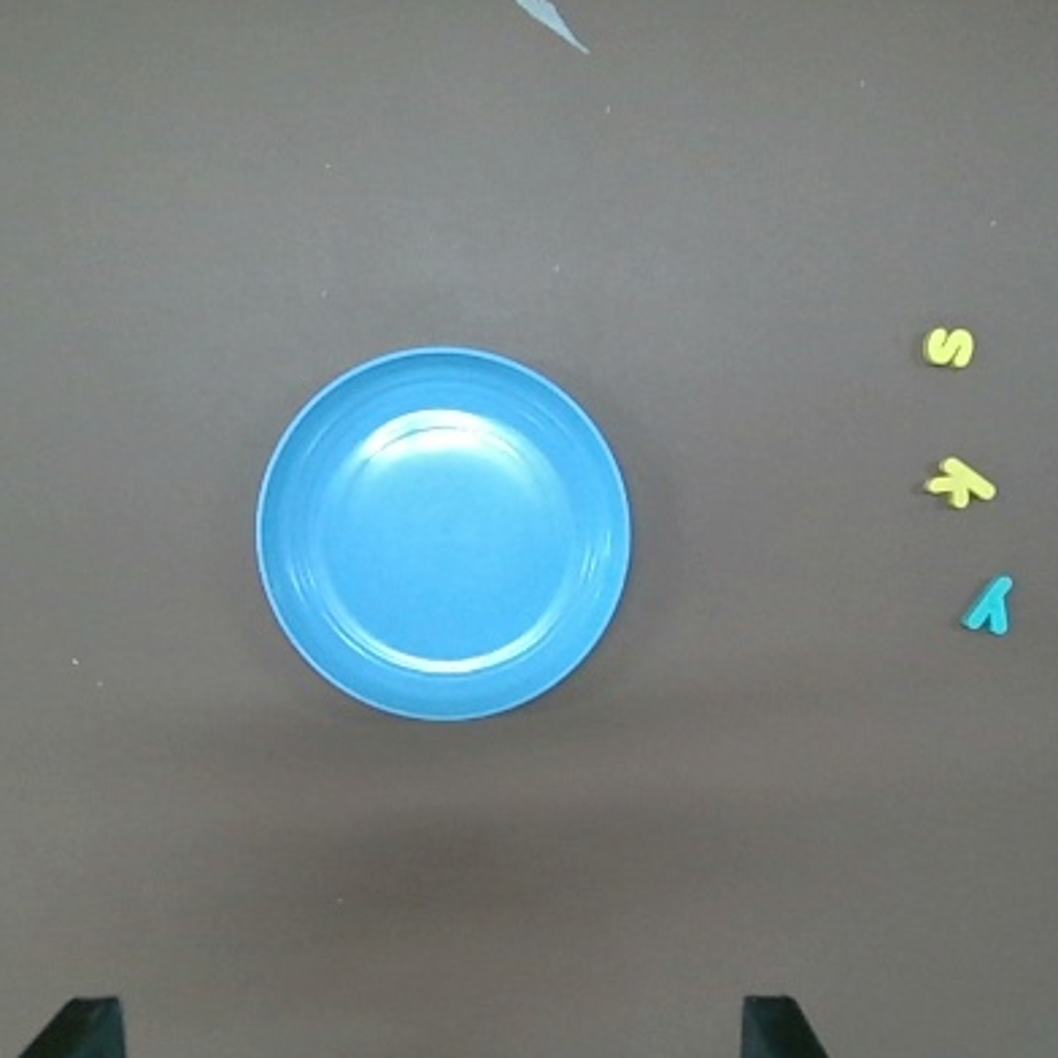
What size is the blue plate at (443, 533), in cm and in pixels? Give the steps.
Physical size ≈ 19.6 cm
Edges: (442, 349), (442, 719)
Size in pixels = 719 − 349 = 370 px
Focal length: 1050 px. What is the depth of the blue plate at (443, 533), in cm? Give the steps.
Depth = focal length × physical size ÷ size in pixels = 1050 × 19.6 ÷ 370 = 55.6 cm
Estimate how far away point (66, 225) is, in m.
0.55
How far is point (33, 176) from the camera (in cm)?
54.7
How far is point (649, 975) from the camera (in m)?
0.62
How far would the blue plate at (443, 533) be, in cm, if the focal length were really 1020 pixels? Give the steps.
Depth = focal length × physical size ÷ size in pixels = 1020 × 19.6 ÷ 370 = 54.0 cm
